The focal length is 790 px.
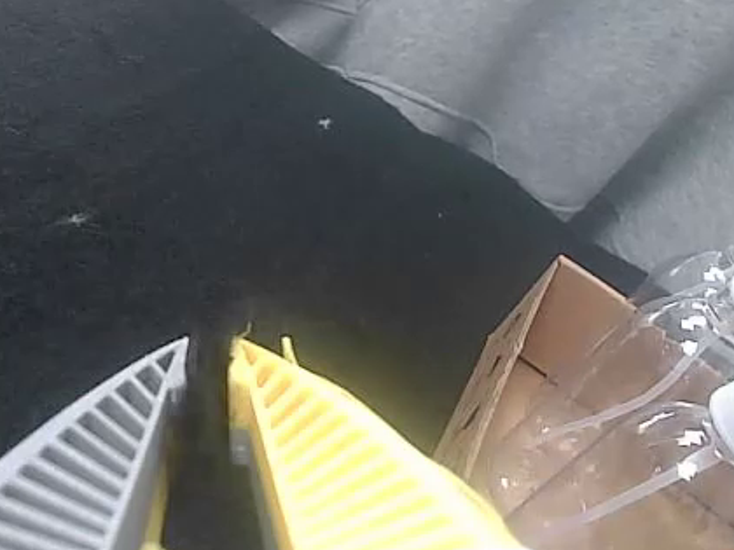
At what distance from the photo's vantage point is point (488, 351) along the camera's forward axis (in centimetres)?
32.6

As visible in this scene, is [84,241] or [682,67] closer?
[84,241]

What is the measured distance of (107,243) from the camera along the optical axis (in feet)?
0.917

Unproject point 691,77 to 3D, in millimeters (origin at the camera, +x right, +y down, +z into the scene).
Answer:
(234, -144, 599)

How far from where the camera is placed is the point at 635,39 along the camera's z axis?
59.2 centimetres

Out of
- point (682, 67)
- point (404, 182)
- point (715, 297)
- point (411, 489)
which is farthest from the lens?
point (682, 67)

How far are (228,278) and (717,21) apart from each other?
441 mm

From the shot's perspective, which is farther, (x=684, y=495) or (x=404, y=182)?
(x=404, y=182)

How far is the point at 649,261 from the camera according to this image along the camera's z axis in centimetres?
68.8

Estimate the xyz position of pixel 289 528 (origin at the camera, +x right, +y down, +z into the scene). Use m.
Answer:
(-0.009, 0.030, 0.097)

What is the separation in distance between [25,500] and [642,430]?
6.68 inches

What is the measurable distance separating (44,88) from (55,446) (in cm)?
25.8

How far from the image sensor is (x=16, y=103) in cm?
30.6

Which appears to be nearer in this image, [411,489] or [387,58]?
[411,489]

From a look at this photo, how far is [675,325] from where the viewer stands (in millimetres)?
263

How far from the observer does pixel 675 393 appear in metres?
0.258

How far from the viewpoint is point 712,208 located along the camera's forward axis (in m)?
0.651

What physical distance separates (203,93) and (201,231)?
9.6 centimetres

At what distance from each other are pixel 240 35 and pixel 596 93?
31.1 cm

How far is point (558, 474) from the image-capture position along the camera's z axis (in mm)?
274

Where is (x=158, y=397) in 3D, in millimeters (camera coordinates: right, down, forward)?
(-31, 18, 119)

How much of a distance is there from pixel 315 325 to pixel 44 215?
4.24 inches

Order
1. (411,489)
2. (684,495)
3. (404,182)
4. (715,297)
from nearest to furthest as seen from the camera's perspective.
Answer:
(411,489), (684,495), (715,297), (404,182)
